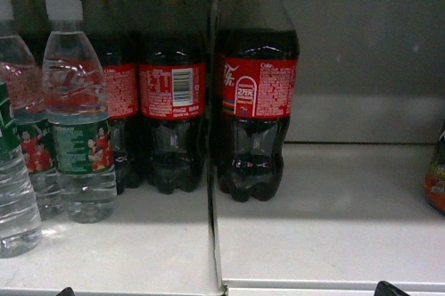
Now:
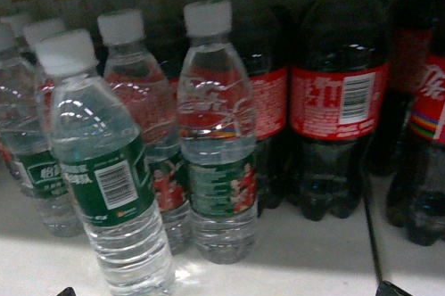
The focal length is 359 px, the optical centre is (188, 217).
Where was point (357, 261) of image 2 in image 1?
[195, 215]
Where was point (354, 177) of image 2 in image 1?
[192, 155]
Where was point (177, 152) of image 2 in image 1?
[44, 120]
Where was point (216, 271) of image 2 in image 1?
[80, 228]
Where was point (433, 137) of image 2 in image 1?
[233, 113]
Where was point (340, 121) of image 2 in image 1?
[173, 104]
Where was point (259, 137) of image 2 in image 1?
[115, 117]
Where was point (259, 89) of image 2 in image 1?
[111, 77]
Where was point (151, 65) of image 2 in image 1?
[21, 46]
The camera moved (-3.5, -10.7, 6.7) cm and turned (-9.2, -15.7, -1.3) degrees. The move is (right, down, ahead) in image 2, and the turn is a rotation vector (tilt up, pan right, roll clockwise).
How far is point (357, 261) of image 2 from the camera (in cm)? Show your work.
Same point in image 1: (195, 215)
Lens distortion: small
Corrected for the turn = (195, 215) rotated by (9.2, 15.7, 1.3) degrees = (298, 156)
Shift in y = 156 - 261 = -105 px
Pixels from centre = 156 - 217 = -61 px
Depth = (focal length × move down - pixels from centre × move ahead) / shift = (359 × (-10.7) - (-61) × 6.7) / (-105) = (-3841.3 - (-408.7)) / (-105) = -3432.6 / (-105) = 32.7 cm
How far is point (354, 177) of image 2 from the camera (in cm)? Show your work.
Same point in image 1: (192, 155)
Lens distortion: small
Corrected for the turn = (192, 155) rotated by (9.2, 15.7, 1.3) degrees = (298, 90)
Shift in y = 90 - 177 = -87 px
Pixels from centre = 90 - 217 = -127 px
Depth = (focal length × move down - pixels from centre × move ahead) / shift = (359 × (-10.7) - (-127) × 6.7) / (-87) = (-3841.3 - (-850.9)) / (-87) = -2990.4 / (-87) = 34.4 cm
